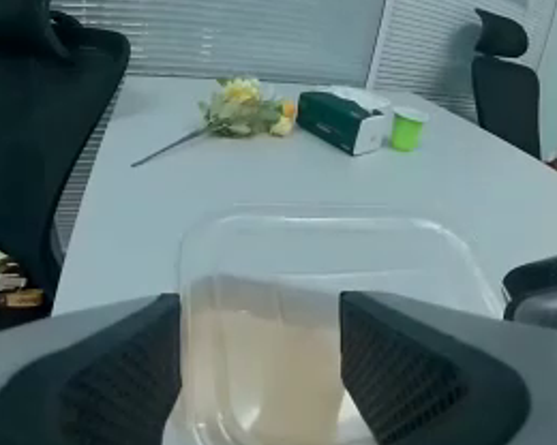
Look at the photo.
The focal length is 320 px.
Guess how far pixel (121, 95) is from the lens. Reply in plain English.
Roughly 63.2 cm.
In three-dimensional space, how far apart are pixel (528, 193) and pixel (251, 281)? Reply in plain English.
Best guess: 59.7 cm.
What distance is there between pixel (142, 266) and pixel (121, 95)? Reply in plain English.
My estimate is 51.4 cm.
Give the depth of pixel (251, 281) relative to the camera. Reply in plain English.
Close to 24.6 cm.
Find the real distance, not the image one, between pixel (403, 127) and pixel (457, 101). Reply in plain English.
Approximately 88.5 cm.
